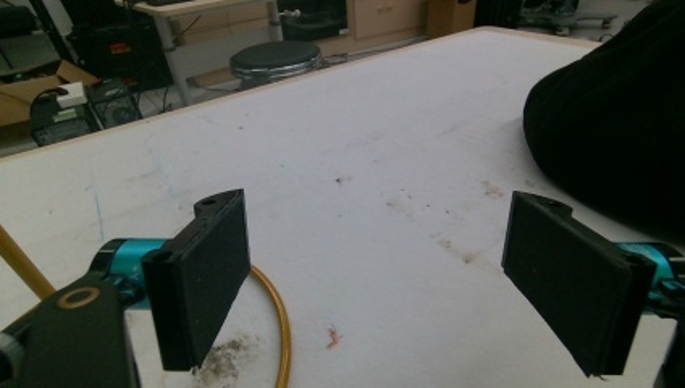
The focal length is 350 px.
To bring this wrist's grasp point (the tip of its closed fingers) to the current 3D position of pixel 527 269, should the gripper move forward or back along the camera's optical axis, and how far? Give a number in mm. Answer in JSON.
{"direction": "back", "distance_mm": 20}

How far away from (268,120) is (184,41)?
1884mm

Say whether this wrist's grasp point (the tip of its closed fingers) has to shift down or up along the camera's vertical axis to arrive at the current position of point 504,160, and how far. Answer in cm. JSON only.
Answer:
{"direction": "up", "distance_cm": 3.6}

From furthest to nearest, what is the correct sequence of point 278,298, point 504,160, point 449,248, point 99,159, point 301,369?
point 99,159 > point 504,160 > point 449,248 > point 278,298 > point 301,369

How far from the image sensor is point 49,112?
1291 mm

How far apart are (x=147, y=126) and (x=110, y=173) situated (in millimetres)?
101

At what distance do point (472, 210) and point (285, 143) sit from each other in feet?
0.625

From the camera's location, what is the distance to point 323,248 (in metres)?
0.229

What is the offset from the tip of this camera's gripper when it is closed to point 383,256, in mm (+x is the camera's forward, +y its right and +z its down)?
(105, 16, 31)

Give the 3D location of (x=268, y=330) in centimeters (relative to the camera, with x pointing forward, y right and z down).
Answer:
(18.2, -3.8, 7.1)

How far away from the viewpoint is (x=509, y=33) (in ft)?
2.082

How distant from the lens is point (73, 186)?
0.311m

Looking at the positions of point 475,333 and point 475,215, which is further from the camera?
point 475,215

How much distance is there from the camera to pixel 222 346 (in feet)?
0.580

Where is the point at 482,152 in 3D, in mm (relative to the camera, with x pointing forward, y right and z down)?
(308, 123, -36)

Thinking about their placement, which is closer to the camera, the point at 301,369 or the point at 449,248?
the point at 301,369

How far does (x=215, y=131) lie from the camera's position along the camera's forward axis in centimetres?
38.0

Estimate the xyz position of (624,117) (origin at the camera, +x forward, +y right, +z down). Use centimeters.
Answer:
(22.4, 18.1, -5.0)

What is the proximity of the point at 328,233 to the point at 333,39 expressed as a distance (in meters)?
2.706

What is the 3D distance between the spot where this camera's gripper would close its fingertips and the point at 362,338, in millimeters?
90

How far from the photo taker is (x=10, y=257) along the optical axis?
0.113 m

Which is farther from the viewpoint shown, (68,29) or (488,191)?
(68,29)

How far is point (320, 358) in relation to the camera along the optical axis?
169 mm

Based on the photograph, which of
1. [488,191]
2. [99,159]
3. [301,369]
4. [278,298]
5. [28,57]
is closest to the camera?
[301,369]

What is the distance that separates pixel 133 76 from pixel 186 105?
1063 millimetres

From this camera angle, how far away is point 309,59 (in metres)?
1.139

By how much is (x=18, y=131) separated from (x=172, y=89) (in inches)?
35.14
